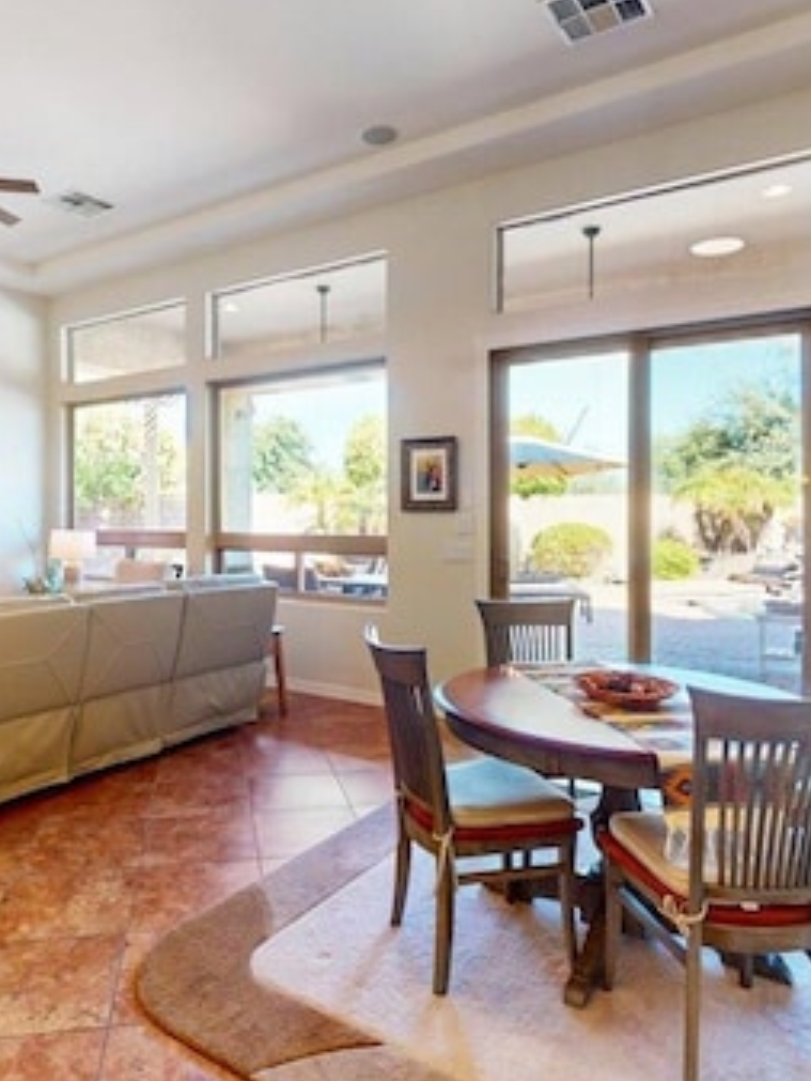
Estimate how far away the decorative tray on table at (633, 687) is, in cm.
269.5
